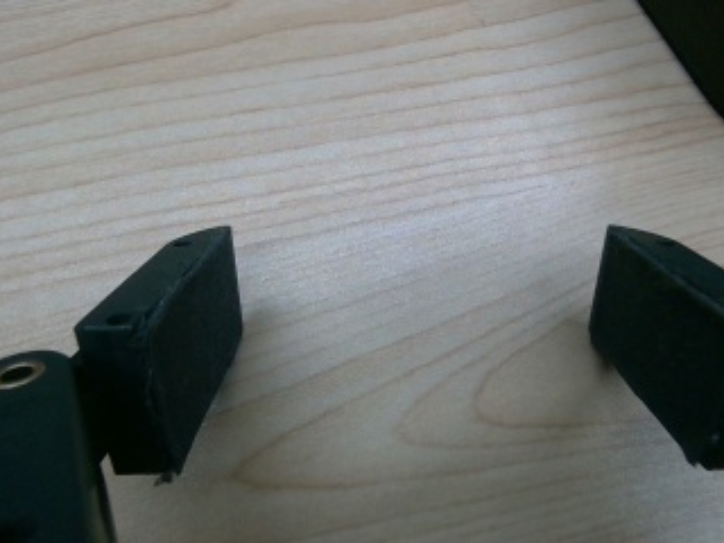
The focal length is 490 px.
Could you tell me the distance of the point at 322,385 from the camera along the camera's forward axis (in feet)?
0.320

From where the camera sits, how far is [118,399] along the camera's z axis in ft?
0.210

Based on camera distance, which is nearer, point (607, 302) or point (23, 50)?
point (607, 302)

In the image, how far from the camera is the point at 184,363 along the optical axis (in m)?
0.072

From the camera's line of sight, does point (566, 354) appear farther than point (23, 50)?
No

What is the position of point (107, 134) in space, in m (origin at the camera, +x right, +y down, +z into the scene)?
(-0.064, -0.034, 0.126)

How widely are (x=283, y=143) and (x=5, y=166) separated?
0.222 ft

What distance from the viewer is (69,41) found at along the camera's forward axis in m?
0.141

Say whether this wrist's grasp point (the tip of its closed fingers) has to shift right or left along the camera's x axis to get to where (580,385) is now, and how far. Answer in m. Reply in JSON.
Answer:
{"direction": "right", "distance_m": 0.034}

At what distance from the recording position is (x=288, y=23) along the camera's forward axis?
0.465ft

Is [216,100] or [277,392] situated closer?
[277,392]

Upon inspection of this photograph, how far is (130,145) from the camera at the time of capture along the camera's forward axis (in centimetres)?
12.4

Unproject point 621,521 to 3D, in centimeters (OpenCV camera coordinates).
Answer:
(4.6, 4.5, 8.5)

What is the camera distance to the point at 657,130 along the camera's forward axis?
0.398ft

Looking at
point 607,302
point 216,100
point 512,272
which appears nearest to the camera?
point 607,302

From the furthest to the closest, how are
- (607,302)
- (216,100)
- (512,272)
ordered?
(216,100) > (512,272) > (607,302)

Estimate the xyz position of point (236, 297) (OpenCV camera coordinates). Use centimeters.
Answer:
(-2.3, 0.5, 9.2)

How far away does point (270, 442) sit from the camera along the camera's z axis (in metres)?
0.094

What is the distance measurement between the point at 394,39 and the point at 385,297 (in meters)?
0.078

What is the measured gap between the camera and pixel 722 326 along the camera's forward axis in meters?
0.060

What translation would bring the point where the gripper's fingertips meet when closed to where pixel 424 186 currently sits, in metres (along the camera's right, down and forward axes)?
(0.005, -0.016, 0.009)

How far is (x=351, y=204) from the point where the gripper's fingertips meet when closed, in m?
0.018

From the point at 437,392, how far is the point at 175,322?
5.2 centimetres

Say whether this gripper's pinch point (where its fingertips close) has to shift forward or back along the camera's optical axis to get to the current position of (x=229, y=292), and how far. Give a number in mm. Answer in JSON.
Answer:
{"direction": "back", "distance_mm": 20}

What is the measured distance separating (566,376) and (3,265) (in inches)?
4.84

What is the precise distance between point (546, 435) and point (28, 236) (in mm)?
120

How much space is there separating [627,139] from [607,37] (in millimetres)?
37
